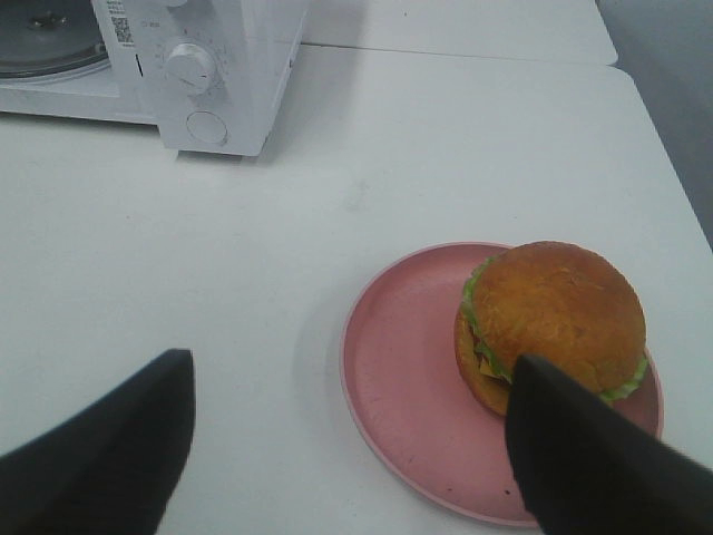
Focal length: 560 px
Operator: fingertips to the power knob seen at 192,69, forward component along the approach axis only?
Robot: about 360 mm
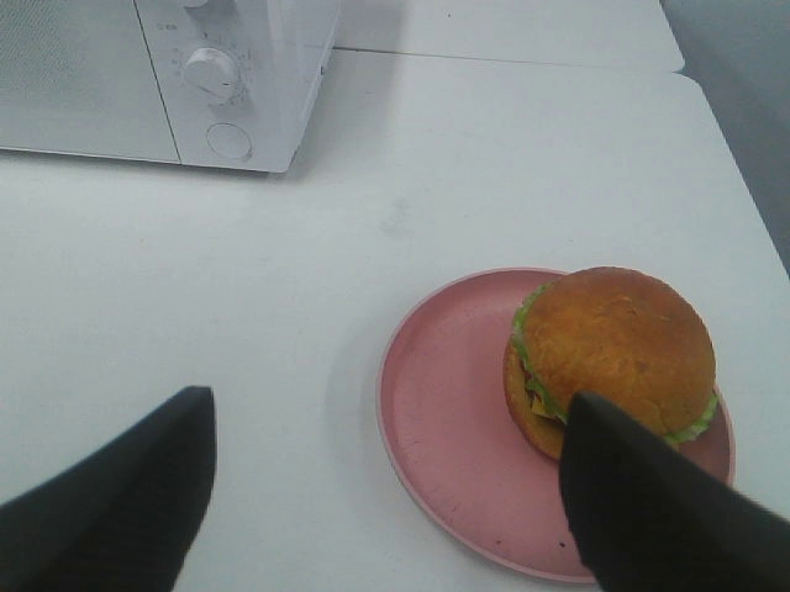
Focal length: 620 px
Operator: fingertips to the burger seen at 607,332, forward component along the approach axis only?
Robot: about 179 mm
